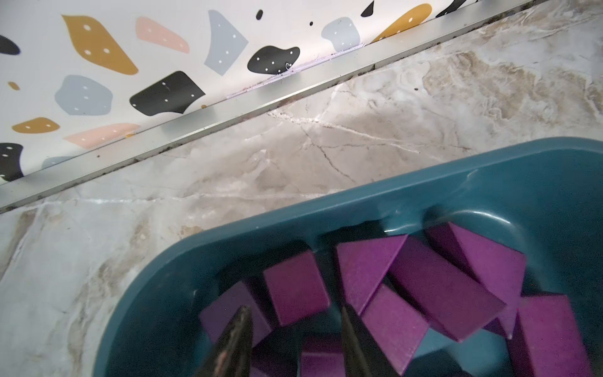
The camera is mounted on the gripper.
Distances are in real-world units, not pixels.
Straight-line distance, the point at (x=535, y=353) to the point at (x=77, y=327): 273 millimeters.
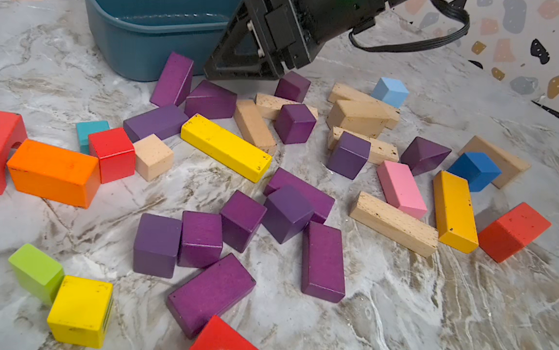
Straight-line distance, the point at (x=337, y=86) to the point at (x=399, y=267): 240 millimeters.
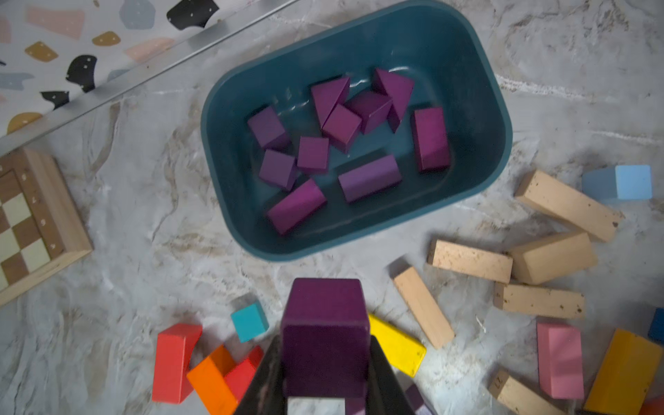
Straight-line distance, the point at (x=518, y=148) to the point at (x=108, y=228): 462 millimeters.
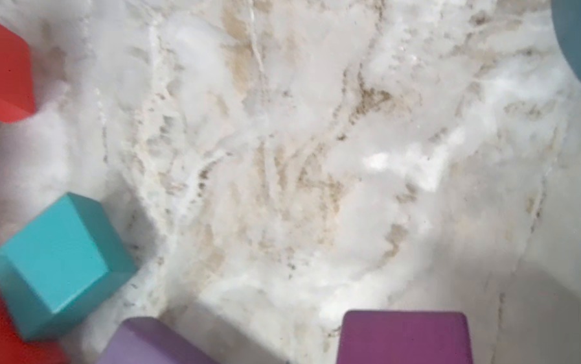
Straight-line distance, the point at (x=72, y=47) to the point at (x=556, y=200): 181 millimeters.
